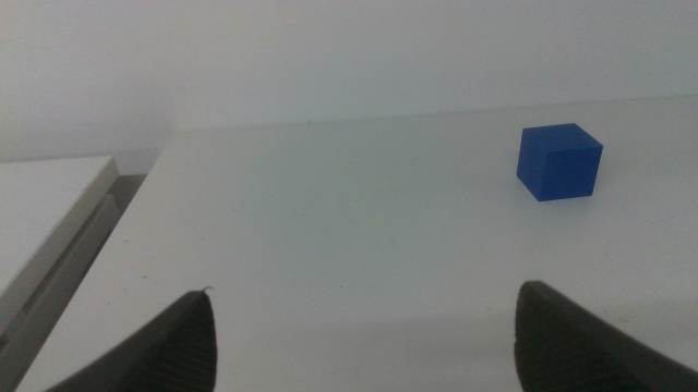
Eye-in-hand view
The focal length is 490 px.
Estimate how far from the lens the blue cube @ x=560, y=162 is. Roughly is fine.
16 inches
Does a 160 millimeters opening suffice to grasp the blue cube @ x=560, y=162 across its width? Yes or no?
yes
